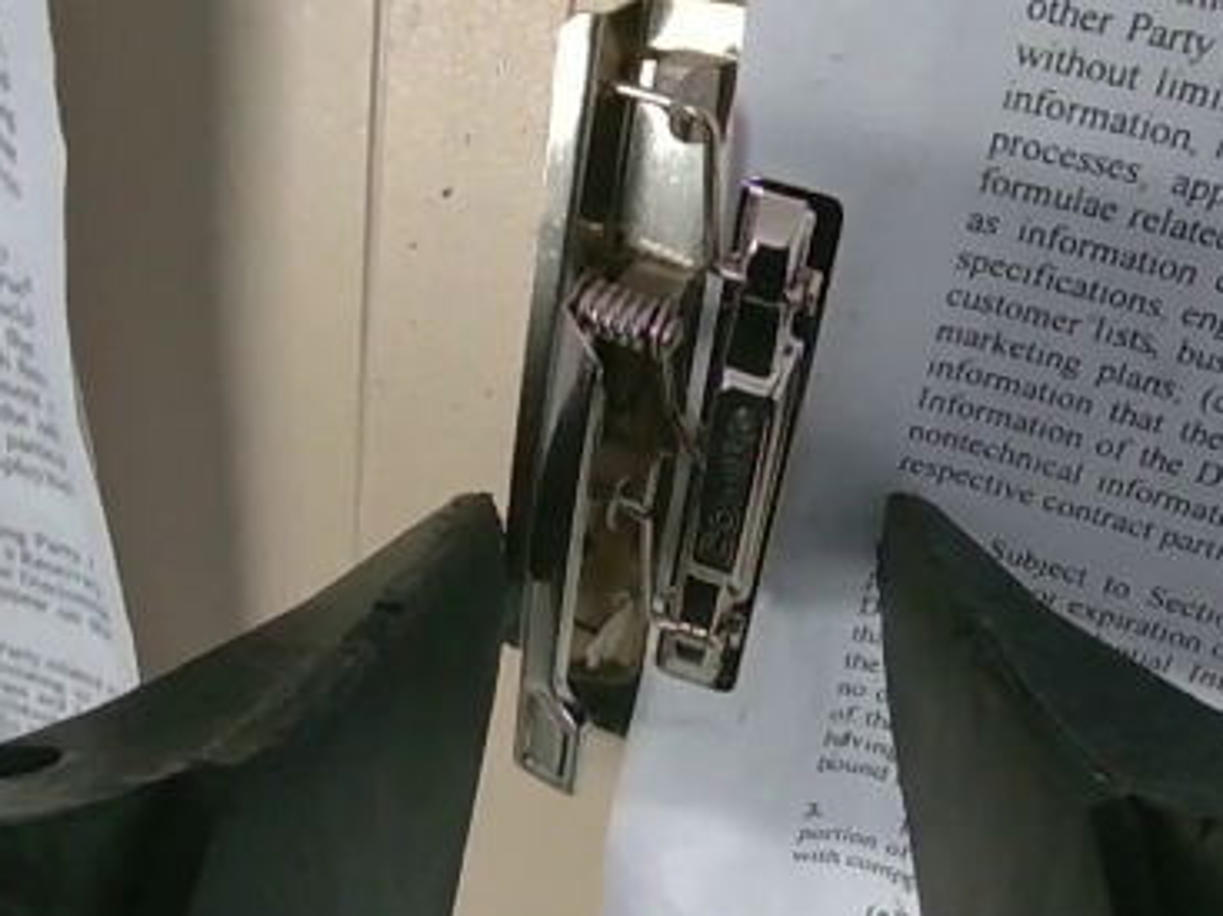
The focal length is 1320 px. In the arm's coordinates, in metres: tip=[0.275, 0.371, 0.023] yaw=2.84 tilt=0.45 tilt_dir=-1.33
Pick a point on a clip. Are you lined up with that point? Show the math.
Clip: at (678, 314)
Where the gripper would land: (689, 528)
Offset right in the picture ≈ 0.000 m
Offset up in the picture ≈ 0.027 m
Picture right, in the arm's axes = (cos(yaw), sin(yaw)) = (cos(2.84), sin(2.84)) = (-0.955, 0.297)
Picture up, in the arm's axes = (-sin(yaw), cos(yaw)) = (-0.297, -0.955)
Move = offset right × picture right + offset up × picture up = 0.000 × (-0.955, 0.297) + 0.027 × (-0.297, -0.955) = (-0.008, -0.026) m
Target = tip + move = (0.275, 0.371) + (-0.008, -0.026) = (0.267, 0.345) m
Length of the move = √((-0.008)² + (-0.026)²) = 0.027 m
Lined up (within 0.02 m)? 0.027 ≥ 0.02, so no
